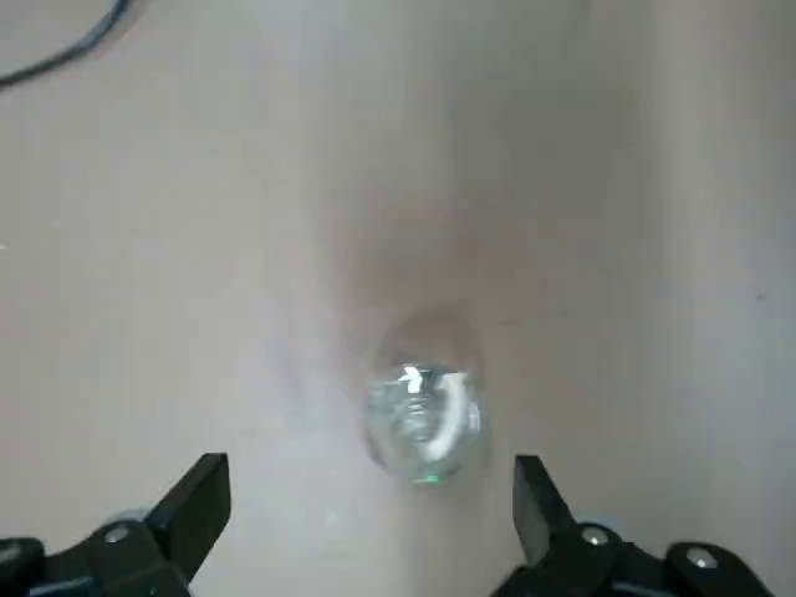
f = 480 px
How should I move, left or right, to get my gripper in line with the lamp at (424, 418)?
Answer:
right
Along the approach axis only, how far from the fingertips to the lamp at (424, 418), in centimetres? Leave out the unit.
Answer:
18.4
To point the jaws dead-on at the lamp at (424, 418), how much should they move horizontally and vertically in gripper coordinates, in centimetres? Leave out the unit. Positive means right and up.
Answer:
2.3, -5.4
